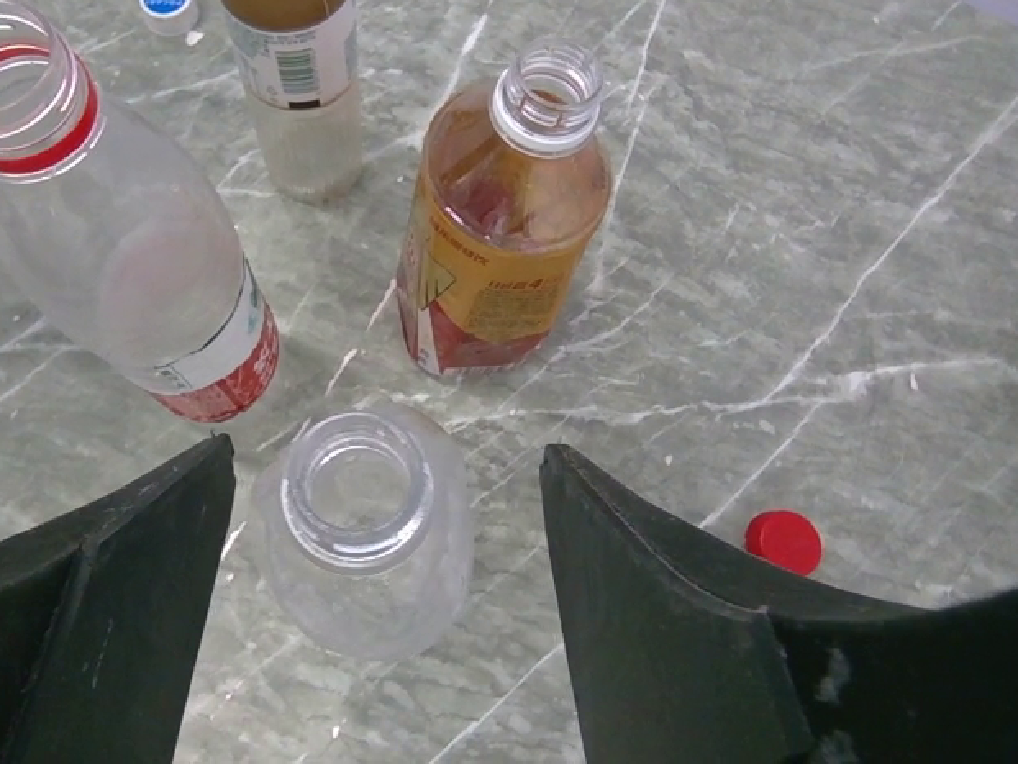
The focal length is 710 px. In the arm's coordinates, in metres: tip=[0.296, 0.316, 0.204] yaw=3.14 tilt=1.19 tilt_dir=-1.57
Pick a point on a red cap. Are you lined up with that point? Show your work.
Red cap: at (782, 535)
Spot straight below the gripper: (400, 538)
Error right in the image ≈ 0.180 m
Error up in the image ≈ 0.001 m
Image right, in the arm's axes = (cos(yaw), sin(yaw)) = (cos(3.14), sin(3.14)) = (-1.000, 0.002)
Image up, in the arm's axes = (-sin(yaw), cos(yaw)) = (-0.002, -1.000)
Move = error right × image right + error up × image up = 0.180 × (-1.000, 0.002) + 0.001 × (-0.002, -1.000) = (-0.180, -0.001) m
Target = tip + move = (0.296, 0.316) + (-0.180, -0.001) = (0.116, 0.315) m
Distance to move = √((-0.180)² + (-0.001)²) = 0.180 m
Lined up (within 0.02 m)? 0.180 ≥ 0.02, so no
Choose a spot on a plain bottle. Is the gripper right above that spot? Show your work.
Plain bottle: at (289, 13)
Spot straight below the gripper: (400, 538)
Error right in the image ≈ -0.039 m
Error up in the image ≈ 0.174 m
Image right, in the arm's axes = (cos(yaw), sin(yaw)) = (cos(3.14), sin(3.14)) = (-1.000, 0.002)
Image up, in the arm's axes = (-sin(yaw), cos(yaw)) = (-0.002, -1.000)
Move = error right × image right + error up × image up = -0.039 × (-1.000, 0.002) + 0.174 × (-0.002, -1.000) = (0.039, -0.174) m
Target = tip + move = (0.296, 0.316) + (0.039, -0.174) = (0.335, 0.142) m
Distance to move = √(0.039² + (-0.174)²) = 0.178 m
Lined up (within 0.02 m)? 0.178 ≥ 0.02, so no
